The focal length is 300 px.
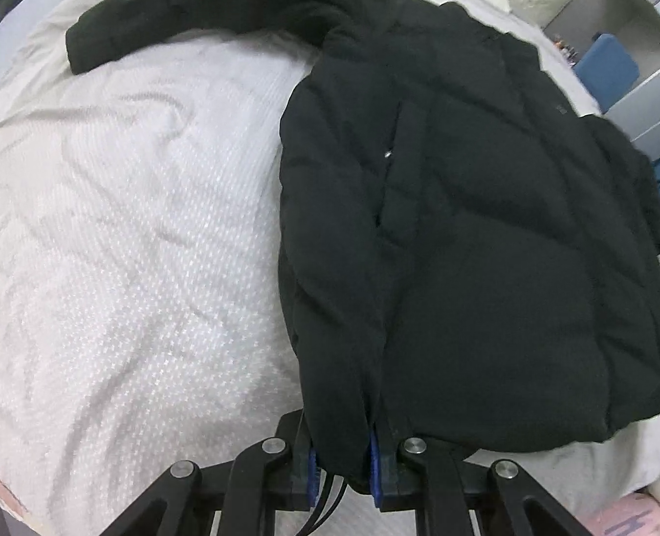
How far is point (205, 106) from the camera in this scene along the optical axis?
258 mm

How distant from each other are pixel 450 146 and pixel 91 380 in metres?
0.338

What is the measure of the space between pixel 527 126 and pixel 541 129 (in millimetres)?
31

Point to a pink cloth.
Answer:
[628,530]

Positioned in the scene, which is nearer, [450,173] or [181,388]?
[181,388]

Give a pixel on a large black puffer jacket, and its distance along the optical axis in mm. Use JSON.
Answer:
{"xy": [472, 223], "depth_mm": 209}

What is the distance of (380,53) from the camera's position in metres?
0.261

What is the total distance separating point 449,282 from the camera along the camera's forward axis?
18.6 centimetres

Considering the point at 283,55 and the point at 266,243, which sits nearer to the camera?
the point at 266,243

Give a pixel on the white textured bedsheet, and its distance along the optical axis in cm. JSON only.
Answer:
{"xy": [120, 271], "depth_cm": 18.9}

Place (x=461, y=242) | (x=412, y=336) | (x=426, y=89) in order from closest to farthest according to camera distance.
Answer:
(x=412, y=336) < (x=461, y=242) < (x=426, y=89)

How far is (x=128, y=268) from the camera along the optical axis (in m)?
0.192

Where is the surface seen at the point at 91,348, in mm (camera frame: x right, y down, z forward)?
(-174, 50, 162)

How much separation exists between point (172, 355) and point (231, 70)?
30.9 centimetres

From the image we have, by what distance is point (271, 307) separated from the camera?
0.205m

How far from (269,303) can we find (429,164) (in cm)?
16.4

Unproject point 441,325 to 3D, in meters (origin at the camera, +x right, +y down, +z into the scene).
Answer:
(0.068, 0.034, 0.173)

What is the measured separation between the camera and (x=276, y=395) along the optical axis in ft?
0.607

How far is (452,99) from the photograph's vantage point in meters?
0.267

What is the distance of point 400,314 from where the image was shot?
0.576 feet

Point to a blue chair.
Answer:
(608, 69)
